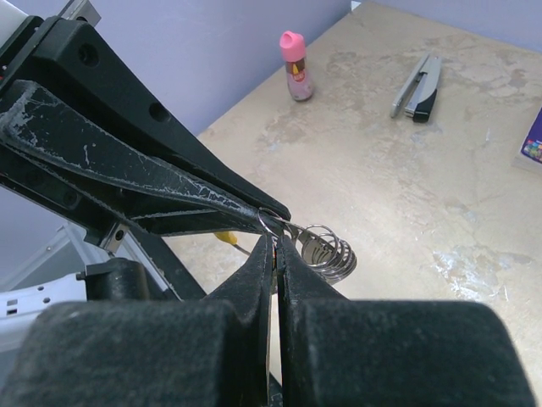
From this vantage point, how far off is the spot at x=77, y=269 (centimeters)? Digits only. 58.1
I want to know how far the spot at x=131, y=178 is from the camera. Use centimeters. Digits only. 13.4
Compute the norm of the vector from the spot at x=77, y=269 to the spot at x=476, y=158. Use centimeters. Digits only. 69.1
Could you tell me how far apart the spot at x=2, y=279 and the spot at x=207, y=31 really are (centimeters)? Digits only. 58.8
